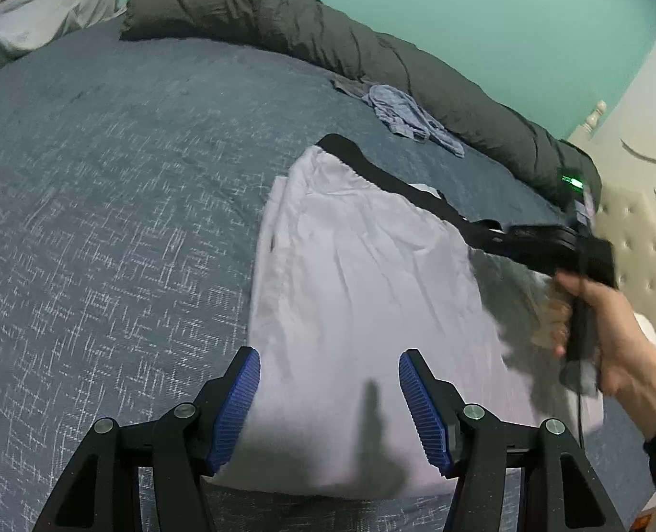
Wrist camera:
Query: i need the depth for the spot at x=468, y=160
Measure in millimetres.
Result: 685 millimeters
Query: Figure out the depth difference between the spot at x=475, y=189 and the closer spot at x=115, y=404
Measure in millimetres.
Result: 437 millimeters
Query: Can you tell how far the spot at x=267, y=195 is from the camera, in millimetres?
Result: 281 millimeters
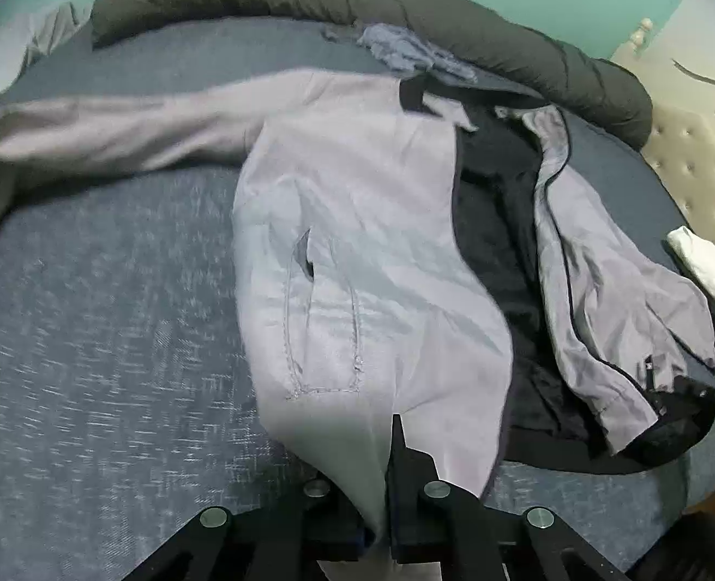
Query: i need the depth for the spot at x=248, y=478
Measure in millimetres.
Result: 175 millimeters
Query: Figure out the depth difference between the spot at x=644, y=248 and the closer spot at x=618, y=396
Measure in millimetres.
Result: 252 millimeters
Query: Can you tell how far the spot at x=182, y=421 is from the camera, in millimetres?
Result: 182 millimeters
